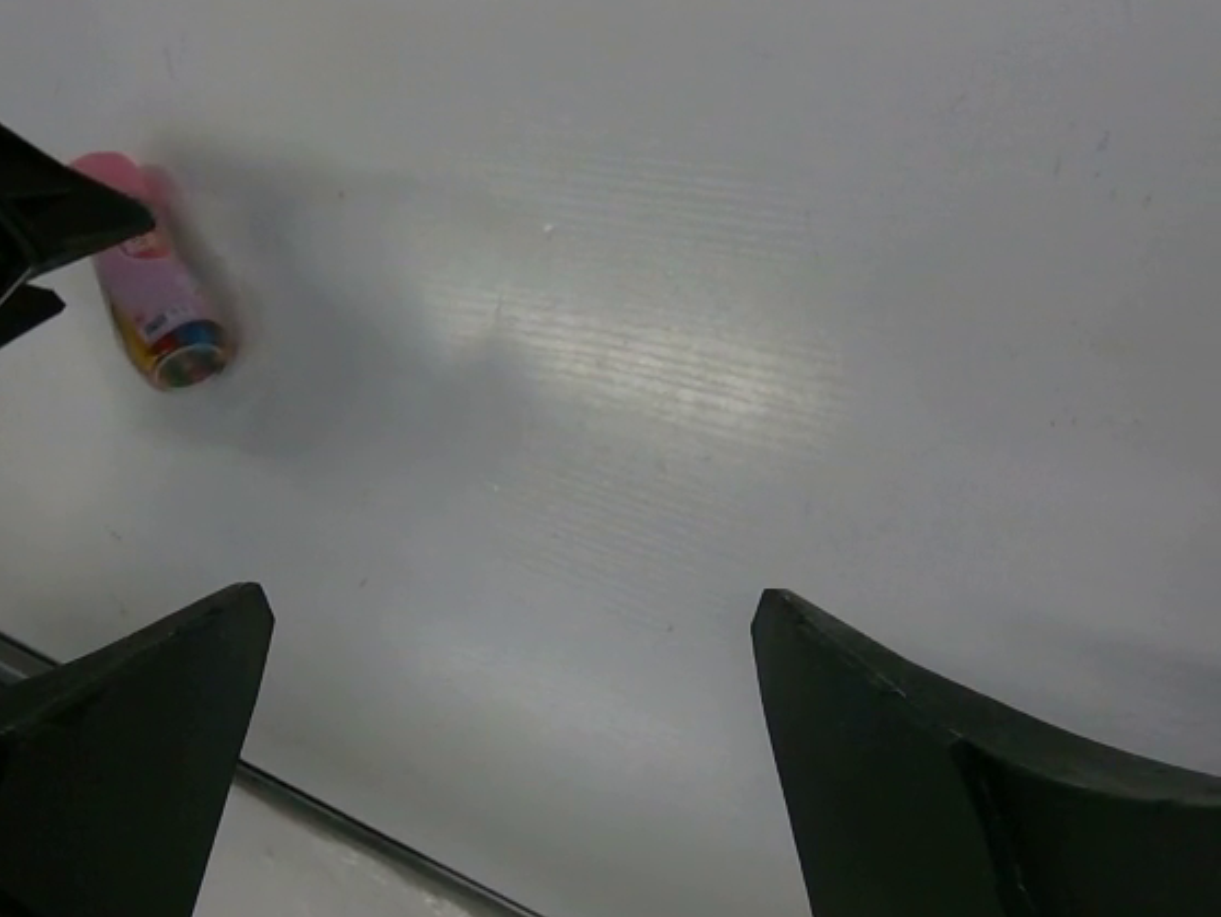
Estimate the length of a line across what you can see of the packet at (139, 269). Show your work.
Actual size ≈ 3.9 cm
Opposite edges: (100, 286), (179, 254)
Apparent size = √((179 - 100)² + (286 - 254)²) = 85 px
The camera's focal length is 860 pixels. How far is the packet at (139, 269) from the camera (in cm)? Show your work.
Depth = focal length · actual size / apparent size = 860 · 3.9 / 85 = 39.5 cm
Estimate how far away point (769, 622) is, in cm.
13.9
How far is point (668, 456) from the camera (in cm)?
33.1
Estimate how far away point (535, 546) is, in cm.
35.6
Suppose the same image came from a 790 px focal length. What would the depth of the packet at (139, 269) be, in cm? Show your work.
Depth = focal length · actual size / apparent size = 790 · 3.9 / 85 = 36.2 cm
